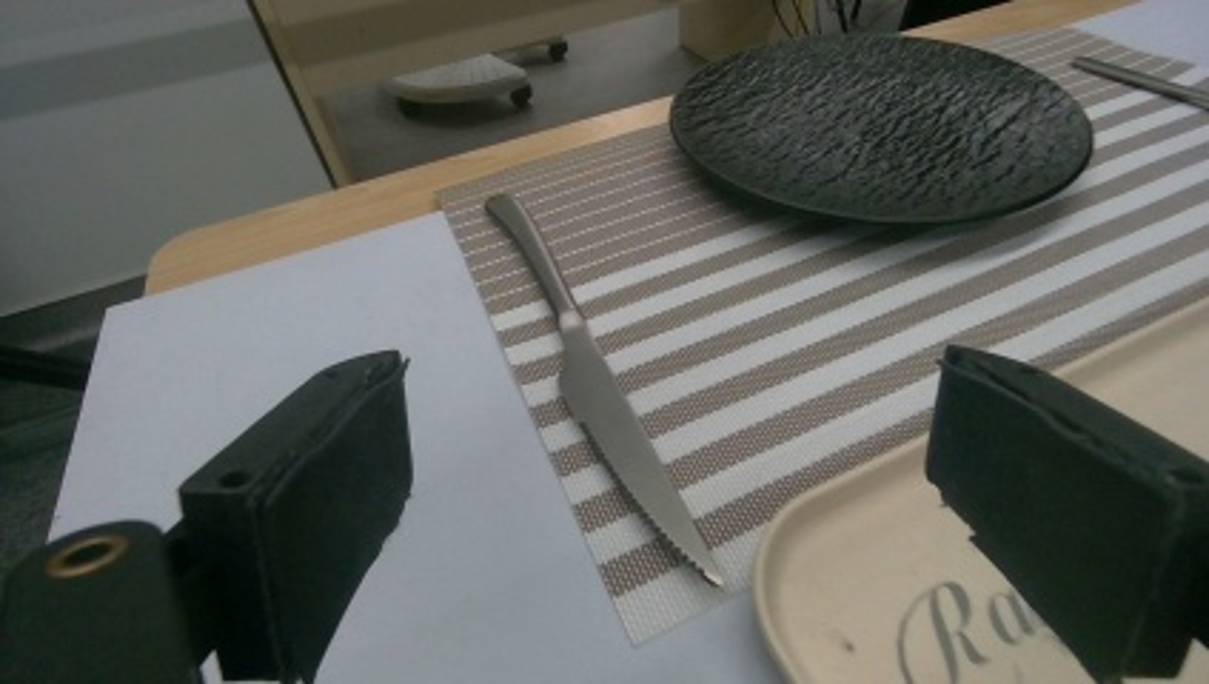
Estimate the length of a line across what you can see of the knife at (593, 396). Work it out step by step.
True size ≈ 1.9 cm
Edges: (571, 409), (616, 385)
Size in the image = √((616 − 571)² + (409 − 385)²) = 51 px
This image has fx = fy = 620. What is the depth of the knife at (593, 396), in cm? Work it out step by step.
Depth = focal length × true size ÷ size in the image = 620 × 1.9 ÷ 51 = 23.1 cm
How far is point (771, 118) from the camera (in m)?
0.352
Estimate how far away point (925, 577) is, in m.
0.175
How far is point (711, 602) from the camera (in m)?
0.177
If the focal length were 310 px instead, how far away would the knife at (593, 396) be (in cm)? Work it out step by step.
Depth = focal length × true size ÷ size in the image = 310 × 1.9 ÷ 51 = 11.5 cm
